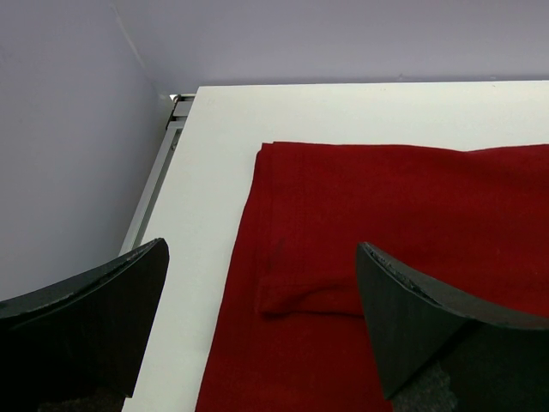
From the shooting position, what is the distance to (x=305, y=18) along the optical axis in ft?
0.92

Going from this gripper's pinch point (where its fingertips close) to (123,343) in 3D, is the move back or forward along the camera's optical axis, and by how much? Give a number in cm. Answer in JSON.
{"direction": "back", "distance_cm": 4.3}

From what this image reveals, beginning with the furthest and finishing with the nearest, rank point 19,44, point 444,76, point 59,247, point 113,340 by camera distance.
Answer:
point 444,76 → point 59,247 → point 19,44 → point 113,340

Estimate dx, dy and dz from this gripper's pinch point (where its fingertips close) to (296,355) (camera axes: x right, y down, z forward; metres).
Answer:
(0.020, 0.074, 0.058)

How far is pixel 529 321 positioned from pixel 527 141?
254 mm

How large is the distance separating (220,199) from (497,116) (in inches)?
9.43

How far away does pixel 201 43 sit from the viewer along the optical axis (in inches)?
12.49

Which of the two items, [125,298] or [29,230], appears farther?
[29,230]

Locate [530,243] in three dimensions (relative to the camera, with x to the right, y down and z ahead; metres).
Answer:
(0.167, 0.023, 0.215)

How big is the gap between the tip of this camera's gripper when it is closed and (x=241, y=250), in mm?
102

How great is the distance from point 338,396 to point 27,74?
0.29 m

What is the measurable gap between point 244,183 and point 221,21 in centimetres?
14.7

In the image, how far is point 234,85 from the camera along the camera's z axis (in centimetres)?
35.1

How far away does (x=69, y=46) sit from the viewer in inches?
10.14

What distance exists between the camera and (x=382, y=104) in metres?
0.30

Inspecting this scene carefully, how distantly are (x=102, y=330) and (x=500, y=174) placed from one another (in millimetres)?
267

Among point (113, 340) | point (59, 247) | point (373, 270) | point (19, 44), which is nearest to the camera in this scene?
point (113, 340)

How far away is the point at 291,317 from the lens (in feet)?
0.71

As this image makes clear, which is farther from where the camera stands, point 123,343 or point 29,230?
point 29,230

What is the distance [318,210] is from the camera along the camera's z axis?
254 mm

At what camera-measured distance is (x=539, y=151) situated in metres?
0.24

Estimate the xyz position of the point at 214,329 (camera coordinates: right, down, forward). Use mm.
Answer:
(-40, 82, 227)

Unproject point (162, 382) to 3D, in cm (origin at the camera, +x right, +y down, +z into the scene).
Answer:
(-7.2, 11.3, 21.6)

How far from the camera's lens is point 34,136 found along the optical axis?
0.769 ft

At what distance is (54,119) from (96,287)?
0.21 metres

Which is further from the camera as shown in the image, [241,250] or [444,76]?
[444,76]

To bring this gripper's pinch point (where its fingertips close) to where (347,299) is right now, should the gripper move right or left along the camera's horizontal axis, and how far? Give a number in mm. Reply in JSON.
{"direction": "right", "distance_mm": 53}
